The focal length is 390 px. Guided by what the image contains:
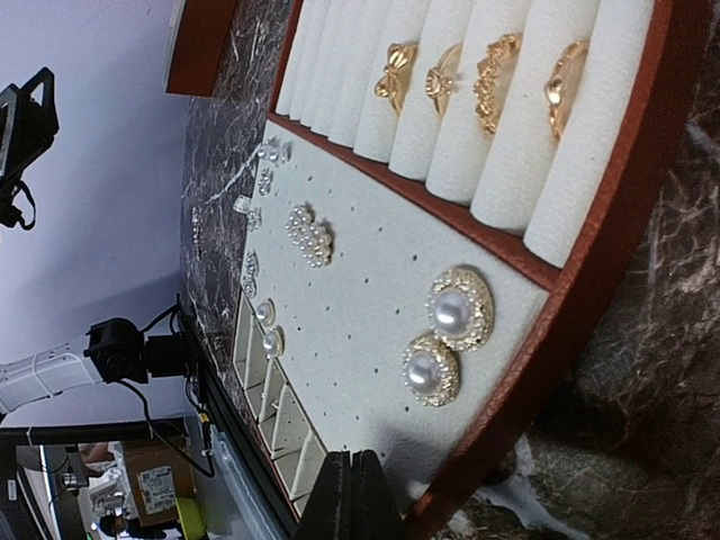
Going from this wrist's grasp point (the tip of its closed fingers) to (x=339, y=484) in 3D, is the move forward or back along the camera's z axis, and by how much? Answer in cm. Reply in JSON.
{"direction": "back", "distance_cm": 1.9}

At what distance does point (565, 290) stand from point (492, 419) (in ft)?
0.093

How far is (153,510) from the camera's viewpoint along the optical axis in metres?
0.687

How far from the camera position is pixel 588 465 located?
2.60 inches

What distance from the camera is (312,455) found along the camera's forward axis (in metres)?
0.136

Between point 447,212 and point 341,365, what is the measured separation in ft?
0.191

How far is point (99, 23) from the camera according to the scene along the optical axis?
53.1 cm

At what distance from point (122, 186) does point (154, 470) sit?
1.962 feet

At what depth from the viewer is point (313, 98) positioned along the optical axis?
12.8 cm

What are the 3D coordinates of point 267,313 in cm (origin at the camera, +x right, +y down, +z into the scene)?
(-3.4, 1.8, 15.8)

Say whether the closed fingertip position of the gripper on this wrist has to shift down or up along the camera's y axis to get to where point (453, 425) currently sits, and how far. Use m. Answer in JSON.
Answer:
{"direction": "up", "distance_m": 0.020}

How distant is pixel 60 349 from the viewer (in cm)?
43.3

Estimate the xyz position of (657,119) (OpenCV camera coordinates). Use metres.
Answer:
(0.047, -0.023, 0.043)

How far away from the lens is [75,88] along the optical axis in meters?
0.539

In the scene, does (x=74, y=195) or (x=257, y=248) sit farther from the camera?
(x=74, y=195)

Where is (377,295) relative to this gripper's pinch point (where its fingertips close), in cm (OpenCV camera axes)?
(0.7, -4.6, 0.2)

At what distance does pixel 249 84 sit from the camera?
0.278 m

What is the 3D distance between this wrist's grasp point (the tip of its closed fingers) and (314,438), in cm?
4.2

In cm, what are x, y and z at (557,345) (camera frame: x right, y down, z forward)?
(3.7, 1.3, 6.1)

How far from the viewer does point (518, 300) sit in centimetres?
6.1

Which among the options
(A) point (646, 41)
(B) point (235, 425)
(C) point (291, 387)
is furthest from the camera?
(B) point (235, 425)

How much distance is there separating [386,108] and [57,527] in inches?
43.19

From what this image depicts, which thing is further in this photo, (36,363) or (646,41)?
(36,363)

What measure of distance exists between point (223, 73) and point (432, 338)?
0.404m

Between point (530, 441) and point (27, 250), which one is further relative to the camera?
point (27, 250)

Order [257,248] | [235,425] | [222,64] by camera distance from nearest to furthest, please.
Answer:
[257,248], [235,425], [222,64]
